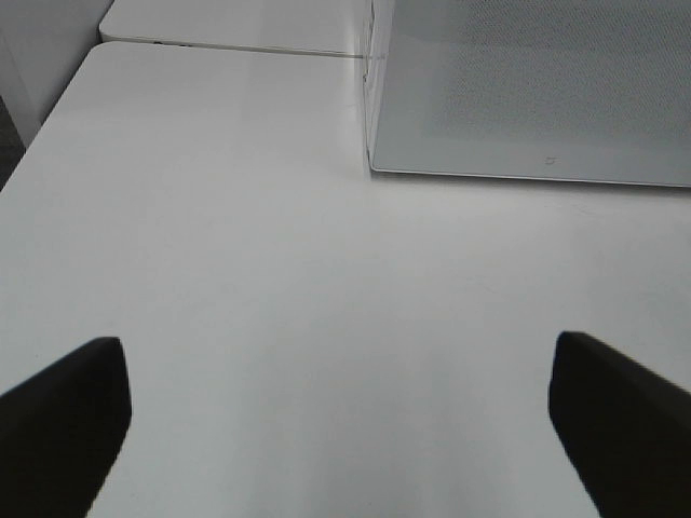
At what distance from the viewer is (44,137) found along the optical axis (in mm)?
554

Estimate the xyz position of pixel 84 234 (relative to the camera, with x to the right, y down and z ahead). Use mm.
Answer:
(-225, -1, 467)

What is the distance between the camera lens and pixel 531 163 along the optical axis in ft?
1.691

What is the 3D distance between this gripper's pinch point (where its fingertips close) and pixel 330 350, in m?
0.288

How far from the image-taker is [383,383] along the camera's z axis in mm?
387

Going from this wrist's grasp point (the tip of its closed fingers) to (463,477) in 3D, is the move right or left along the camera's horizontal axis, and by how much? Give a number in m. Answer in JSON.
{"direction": "right", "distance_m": 0.078}

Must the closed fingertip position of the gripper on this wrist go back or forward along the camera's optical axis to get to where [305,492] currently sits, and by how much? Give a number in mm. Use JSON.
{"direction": "forward", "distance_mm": 214}

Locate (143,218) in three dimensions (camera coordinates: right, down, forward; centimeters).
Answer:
(-18.1, -1.5, 48.4)

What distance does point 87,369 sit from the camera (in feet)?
0.334

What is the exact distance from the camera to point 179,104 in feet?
1.983

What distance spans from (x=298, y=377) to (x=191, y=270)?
134mm

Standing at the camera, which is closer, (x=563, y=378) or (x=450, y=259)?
(x=563, y=378)

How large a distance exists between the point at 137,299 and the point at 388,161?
0.256 meters

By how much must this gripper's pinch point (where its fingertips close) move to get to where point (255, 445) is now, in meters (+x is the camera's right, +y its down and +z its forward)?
(-0.058, 0.106, 0.232)

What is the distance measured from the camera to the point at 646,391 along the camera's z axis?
9.1cm

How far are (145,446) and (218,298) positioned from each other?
0.121 metres

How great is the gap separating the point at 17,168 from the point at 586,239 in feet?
1.781

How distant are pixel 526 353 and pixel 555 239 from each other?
0.131 m

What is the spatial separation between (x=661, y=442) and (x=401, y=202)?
43.4 centimetres

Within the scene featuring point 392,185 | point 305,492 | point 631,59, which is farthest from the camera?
point 392,185

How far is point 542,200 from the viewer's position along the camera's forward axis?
0.525 m

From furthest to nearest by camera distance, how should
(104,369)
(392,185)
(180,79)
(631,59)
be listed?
(180,79) > (392,185) > (631,59) > (104,369)

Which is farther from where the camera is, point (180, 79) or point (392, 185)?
point (180, 79)

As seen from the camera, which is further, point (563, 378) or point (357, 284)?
point (357, 284)

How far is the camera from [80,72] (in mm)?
637

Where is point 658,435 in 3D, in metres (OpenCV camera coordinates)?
(0.050, 0.032, 0.086)

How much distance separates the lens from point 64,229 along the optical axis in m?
0.470
